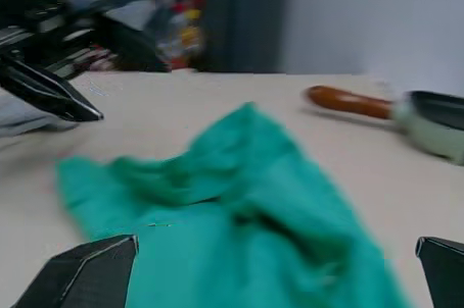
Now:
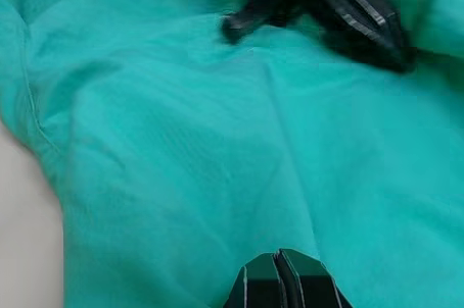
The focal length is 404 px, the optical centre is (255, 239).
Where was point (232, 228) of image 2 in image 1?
out of view
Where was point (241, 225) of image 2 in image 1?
out of view
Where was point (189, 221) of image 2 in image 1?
out of view
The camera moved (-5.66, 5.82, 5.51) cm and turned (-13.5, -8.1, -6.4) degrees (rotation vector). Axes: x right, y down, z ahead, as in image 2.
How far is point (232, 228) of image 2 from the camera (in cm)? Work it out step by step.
Same point in image 1: out of view, so can't triangulate
Depth ≈ 10.6 cm
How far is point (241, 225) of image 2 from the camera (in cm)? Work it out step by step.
Same point in image 1: out of view, so can't triangulate
Depth ≈ 10.6 cm
